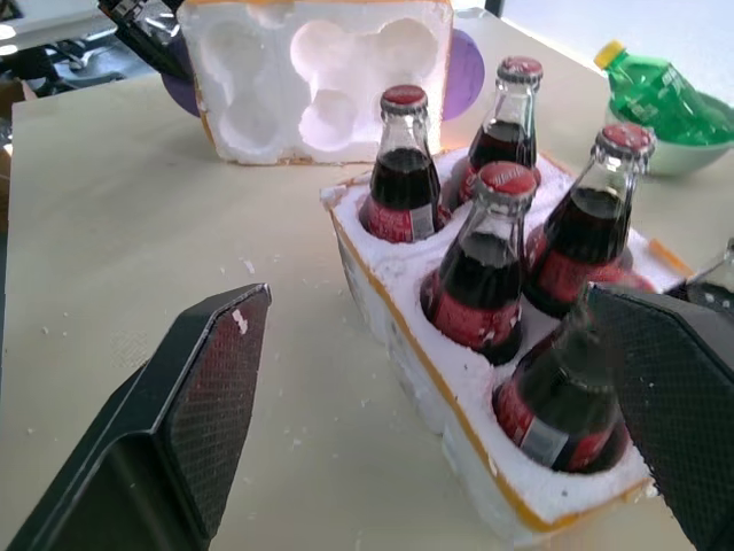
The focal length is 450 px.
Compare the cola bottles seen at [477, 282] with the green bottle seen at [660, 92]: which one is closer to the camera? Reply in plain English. Comparing the cola bottles seen at [477, 282] with the green bottle seen at [660, 92], the nearer to the camera is the cola bottles.
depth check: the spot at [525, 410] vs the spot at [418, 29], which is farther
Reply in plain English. Between the spot at [525, 410] and the spot at [418, 29], the more distant from the lens is the spot at [418, 29].
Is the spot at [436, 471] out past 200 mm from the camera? yes
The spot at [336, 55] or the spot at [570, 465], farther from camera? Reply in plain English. Of the spot at [336, 55] and the spot at [570, 465], the more remote from the camera is the spot at [336, 55].
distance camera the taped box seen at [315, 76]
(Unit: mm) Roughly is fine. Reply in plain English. Measured from the camera, the taped box seen at [315, 76] is 441 mm away.
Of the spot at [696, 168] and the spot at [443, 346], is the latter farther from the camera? no
